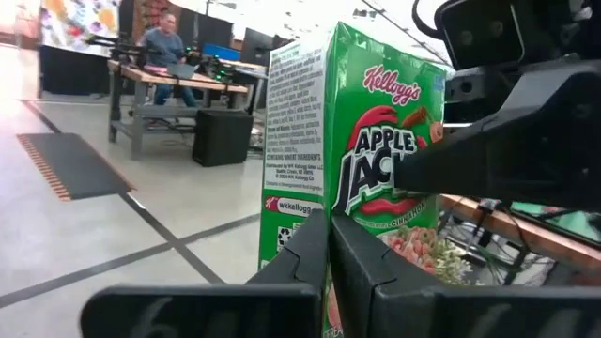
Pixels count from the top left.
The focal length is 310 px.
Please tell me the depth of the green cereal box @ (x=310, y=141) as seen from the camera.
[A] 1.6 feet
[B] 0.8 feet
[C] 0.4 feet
C
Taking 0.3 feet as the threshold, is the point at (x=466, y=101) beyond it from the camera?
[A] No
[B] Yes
B
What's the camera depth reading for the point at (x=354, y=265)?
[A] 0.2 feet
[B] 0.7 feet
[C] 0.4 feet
A
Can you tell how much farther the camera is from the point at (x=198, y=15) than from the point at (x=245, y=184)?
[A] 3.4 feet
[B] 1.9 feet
B
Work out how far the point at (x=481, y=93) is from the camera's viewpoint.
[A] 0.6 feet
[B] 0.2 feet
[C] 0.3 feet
A
